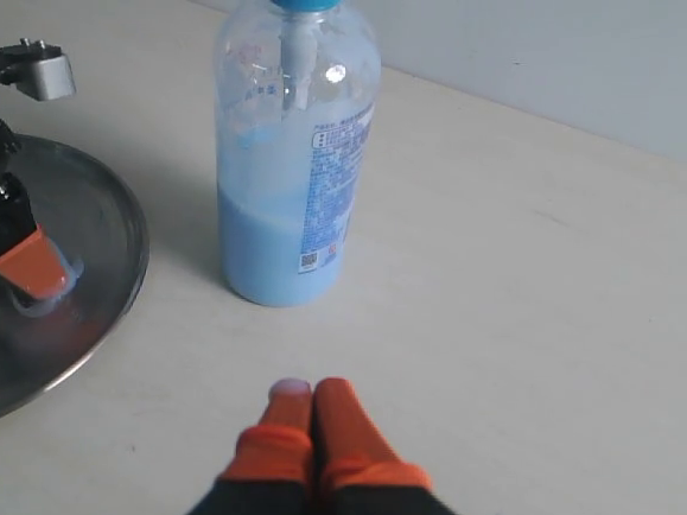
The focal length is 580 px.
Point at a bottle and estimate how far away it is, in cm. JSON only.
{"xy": [298, 62], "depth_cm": 26.1}
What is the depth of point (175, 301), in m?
0.373
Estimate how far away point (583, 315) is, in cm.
39.3
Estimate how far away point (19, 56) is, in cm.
28.6
